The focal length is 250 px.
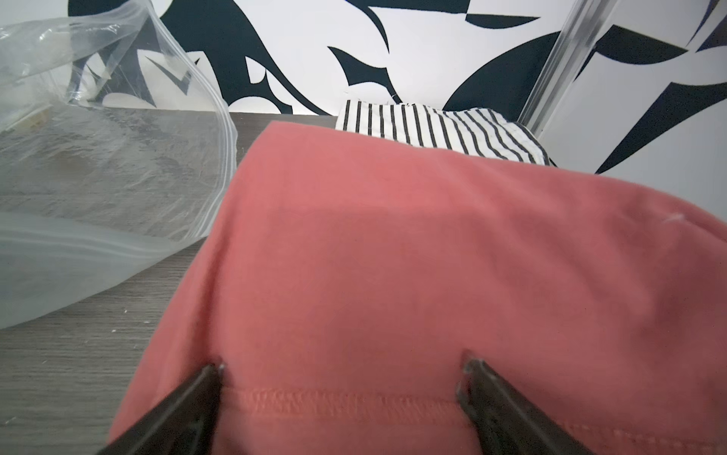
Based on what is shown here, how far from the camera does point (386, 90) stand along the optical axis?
425mm

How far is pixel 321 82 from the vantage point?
0.418m

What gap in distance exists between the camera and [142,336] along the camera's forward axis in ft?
0.600

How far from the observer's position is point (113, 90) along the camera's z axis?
43.1 cm

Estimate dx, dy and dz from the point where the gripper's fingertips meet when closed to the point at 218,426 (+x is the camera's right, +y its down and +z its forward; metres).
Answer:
(-0.046, 0.011, -0.011)

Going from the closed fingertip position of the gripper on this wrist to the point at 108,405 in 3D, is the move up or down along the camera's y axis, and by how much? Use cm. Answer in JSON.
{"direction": "down", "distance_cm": 5.1}

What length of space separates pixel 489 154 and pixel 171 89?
504mm

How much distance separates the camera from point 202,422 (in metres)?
0.074

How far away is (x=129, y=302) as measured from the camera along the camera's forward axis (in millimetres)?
200

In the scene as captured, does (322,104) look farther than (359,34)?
Yes

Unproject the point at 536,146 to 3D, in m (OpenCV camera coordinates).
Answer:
(0.230, -0.096, 0.323)

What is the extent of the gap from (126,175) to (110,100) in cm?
23.9

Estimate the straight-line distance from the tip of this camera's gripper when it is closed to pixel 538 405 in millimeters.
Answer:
82

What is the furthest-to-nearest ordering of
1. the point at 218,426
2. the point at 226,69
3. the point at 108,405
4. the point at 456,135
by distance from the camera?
the point at 226,69
the point at 456,135
the point at 108,405
the point at 218,426

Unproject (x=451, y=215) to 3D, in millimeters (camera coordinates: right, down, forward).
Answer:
(54, -7, 143)

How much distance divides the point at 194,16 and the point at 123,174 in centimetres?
23.7

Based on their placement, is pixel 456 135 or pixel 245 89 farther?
pixel 245 89

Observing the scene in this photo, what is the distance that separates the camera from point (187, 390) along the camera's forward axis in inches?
2.89

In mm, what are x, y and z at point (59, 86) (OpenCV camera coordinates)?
(-502, -223, 431)

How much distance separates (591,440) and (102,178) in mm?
456

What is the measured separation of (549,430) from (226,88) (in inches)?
20.54

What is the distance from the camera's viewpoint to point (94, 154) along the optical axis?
0.327m

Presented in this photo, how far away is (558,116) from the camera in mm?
394

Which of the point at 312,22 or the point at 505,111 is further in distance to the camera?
the point at 505,111

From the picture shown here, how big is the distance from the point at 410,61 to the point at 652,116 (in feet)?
0.980

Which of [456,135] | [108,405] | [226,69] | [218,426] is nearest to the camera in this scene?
[218,426]

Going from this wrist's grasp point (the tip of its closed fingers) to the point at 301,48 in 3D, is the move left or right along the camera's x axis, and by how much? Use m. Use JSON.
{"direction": "left", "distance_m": 0.084}
